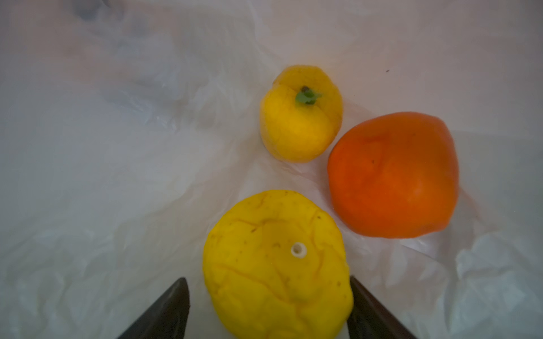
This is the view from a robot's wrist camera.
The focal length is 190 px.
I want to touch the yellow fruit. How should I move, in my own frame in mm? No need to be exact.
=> 3 to the right, then 29 up, then 12 back
